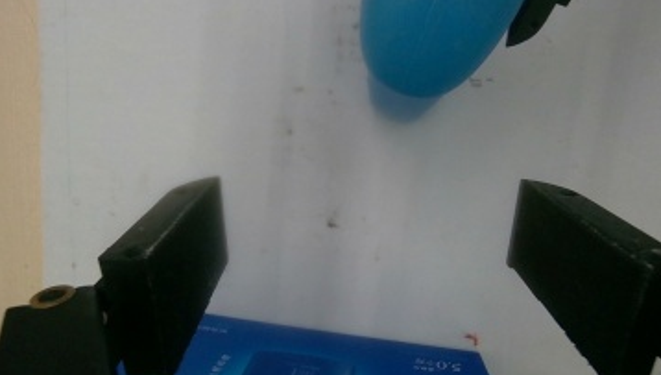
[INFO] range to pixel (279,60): 30 cm
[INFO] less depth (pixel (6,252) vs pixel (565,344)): pixel (565,344)
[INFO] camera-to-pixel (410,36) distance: 15 cm
